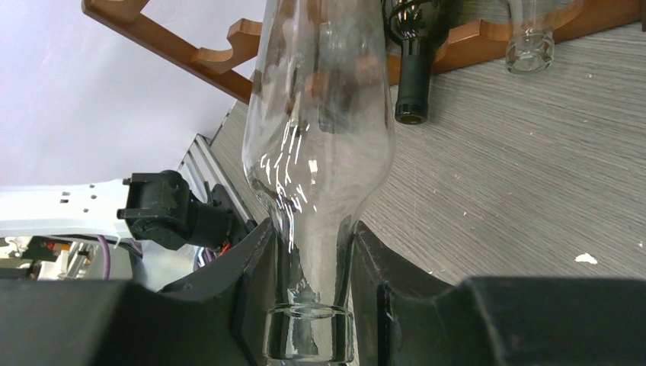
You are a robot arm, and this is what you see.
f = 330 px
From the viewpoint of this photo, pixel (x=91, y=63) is 57.2 centimetres away.
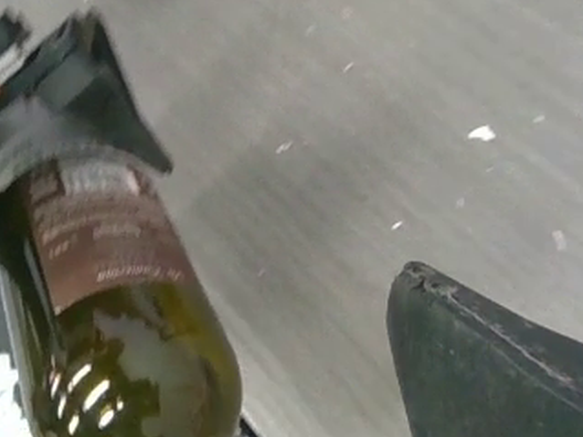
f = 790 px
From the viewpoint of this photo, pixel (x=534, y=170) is 40.5 centimetres away.
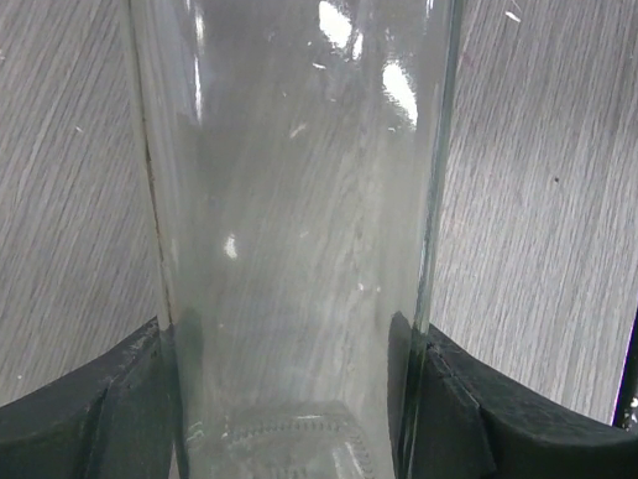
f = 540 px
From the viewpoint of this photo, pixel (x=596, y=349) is 24.8 centimetres away.
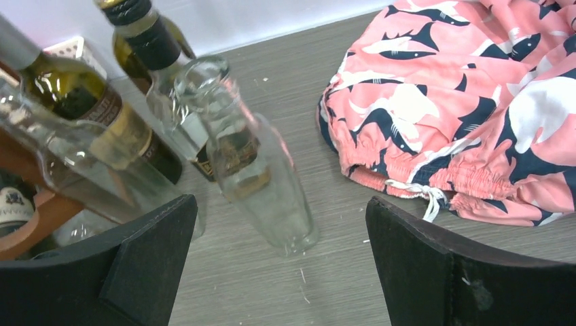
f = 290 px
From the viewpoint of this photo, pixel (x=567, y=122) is 23.2 centimetres away.
